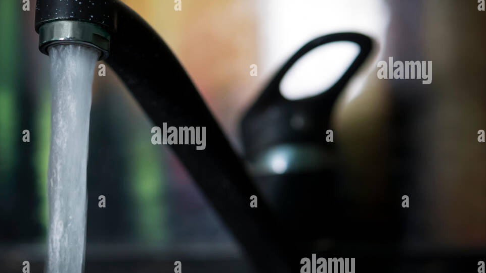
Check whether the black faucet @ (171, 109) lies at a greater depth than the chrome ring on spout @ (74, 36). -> yes
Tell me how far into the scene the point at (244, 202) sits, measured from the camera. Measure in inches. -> 11.9 inches
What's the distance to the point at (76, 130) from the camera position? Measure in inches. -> 9.2 inches
